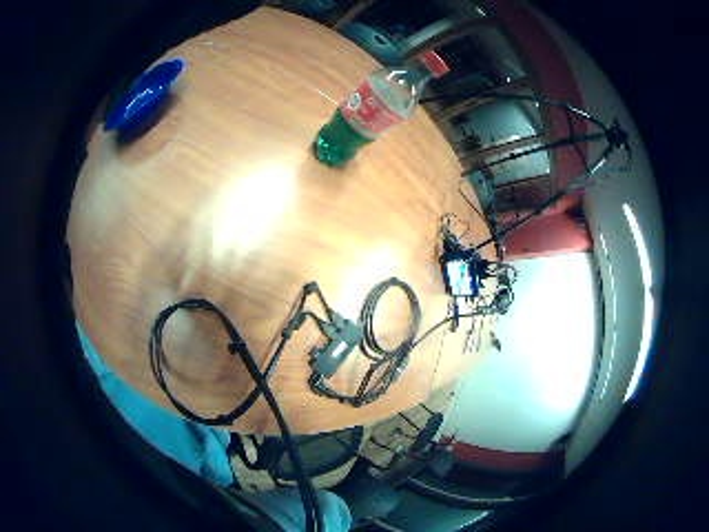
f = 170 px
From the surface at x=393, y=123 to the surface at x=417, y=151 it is 41.0 cm.
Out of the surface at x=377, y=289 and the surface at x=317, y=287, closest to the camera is the surface at x=317, y=287.
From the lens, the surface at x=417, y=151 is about 50.6 cm away.
